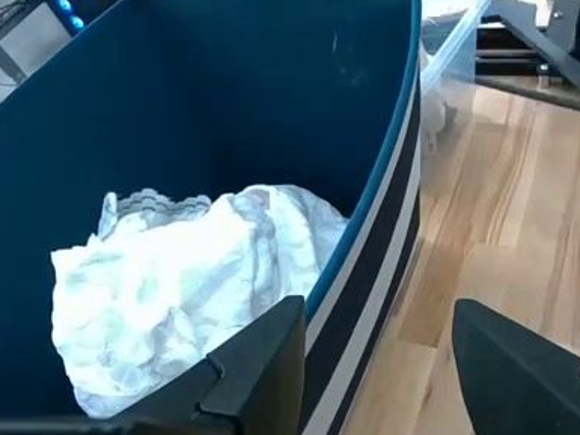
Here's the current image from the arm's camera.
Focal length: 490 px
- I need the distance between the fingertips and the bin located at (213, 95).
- approximately 41.1 cm
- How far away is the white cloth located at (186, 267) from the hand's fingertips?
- approximately 24.4 cm
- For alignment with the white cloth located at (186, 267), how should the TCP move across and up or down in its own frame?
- left by 11.1 cm; down by 7.1 cm
